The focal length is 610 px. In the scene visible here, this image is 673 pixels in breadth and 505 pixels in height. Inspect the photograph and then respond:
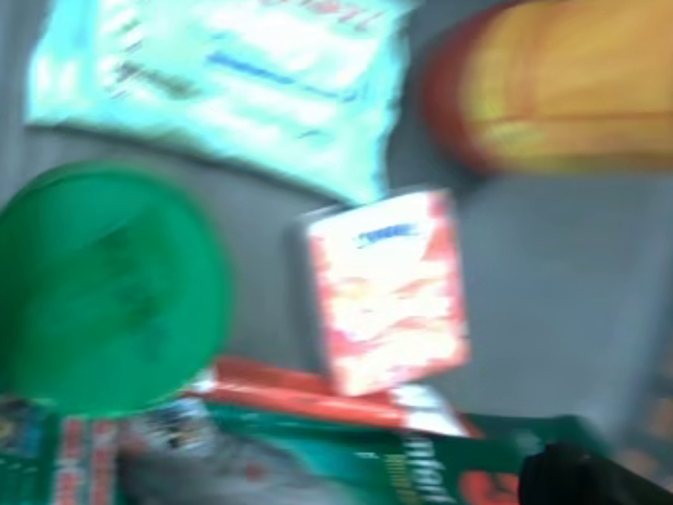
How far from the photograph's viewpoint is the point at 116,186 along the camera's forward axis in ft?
0.461

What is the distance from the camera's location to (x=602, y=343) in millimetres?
305

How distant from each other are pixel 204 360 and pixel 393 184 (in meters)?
0.128

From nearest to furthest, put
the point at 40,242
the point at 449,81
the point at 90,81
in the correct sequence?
1. the point at 40,242
2. the point at 90,81
3. the point at 449,81

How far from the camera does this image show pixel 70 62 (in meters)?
0.185

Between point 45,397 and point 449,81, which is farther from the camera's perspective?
point 449,81

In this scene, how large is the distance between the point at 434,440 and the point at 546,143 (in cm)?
13.1

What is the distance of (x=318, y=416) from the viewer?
23.7cm

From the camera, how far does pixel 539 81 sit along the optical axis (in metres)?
0.182

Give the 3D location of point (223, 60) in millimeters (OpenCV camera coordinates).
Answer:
(-37, -62, 194)

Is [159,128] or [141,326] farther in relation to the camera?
[159,128]

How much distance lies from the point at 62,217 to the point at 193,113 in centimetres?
7.2

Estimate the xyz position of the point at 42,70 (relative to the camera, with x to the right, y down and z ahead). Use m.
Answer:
(-0.096, -0.060, 0.187)

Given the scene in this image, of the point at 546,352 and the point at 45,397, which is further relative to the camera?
the point at 546,352

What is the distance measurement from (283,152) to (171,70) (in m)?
0.047

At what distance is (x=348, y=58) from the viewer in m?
0.208

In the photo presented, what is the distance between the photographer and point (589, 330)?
30.1 cm

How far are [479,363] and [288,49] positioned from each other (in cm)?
16.5

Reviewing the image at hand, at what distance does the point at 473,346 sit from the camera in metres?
0.283

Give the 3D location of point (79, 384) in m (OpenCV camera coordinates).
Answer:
(-0.065, 0.033, 0.145)

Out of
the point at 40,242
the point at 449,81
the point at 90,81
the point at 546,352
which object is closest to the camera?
the point at 40,242

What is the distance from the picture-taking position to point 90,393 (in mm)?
146
